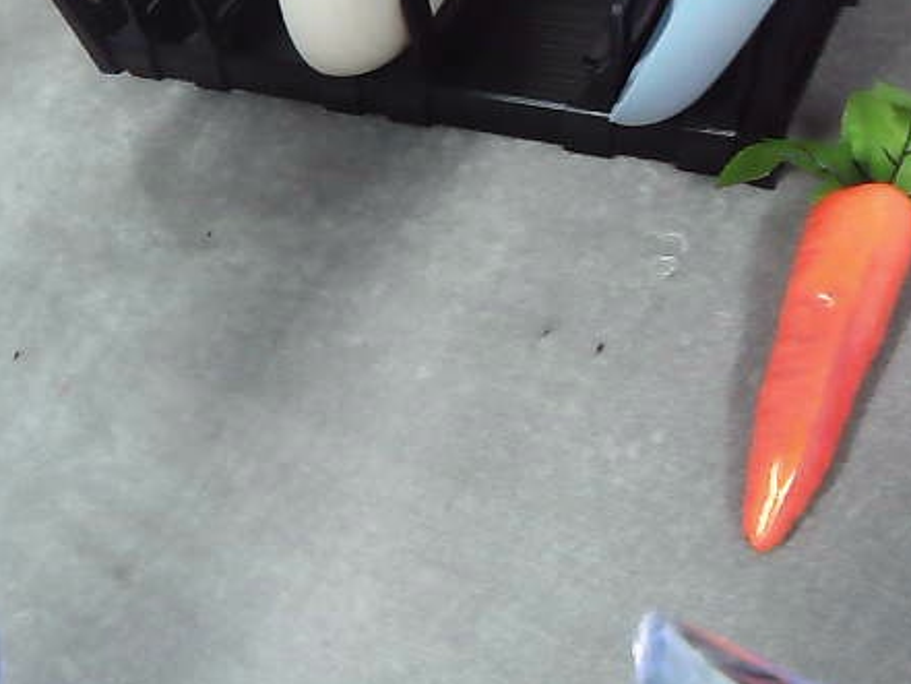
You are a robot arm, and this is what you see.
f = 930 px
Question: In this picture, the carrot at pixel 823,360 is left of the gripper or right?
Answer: right

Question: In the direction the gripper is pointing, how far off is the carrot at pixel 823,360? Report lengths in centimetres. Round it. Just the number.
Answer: 20

